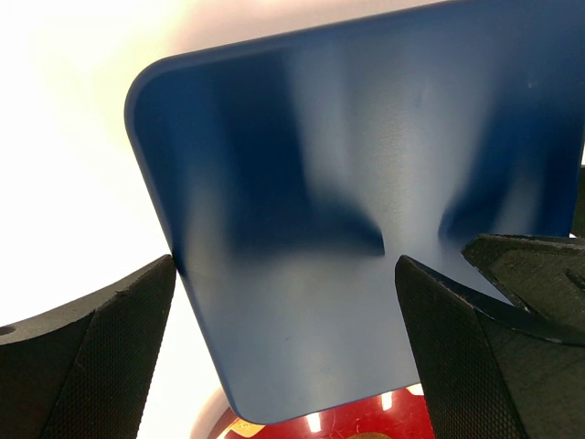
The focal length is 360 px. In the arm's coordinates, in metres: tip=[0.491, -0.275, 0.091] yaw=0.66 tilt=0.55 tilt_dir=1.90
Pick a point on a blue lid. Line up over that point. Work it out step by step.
Blue lid: pixel (305, 157)
Spot straight below the gripper: (284, 262)
Error right in the image ≈ 0.009 m
Error up in the image ≈ 0.044 m
Image right, in the arm's axes = (cos(yaw), sin(yaw)) = (cos(0.66), sin(0.66)) = (0.790, 0.613)
Image up, in the arm's axes = (-sin(yaw), cos(yaw)) = (-0.613, 0.790)
Move = error right × image right + error up × image up = 0.009 × (0.790, 0.613) + 0.044 × (-0.613, 0.790) = (-0.020, 0.040) m
New position = tip + move = (0.491, -0.275) + (-0.020, 0.040) = (0.471, -0.235) m
Length of the move = √((-0.020)² + 0.040²) = 0.045 m
Lined up already (within 0.02 m)? 0.045 ≥ 0.02, so no
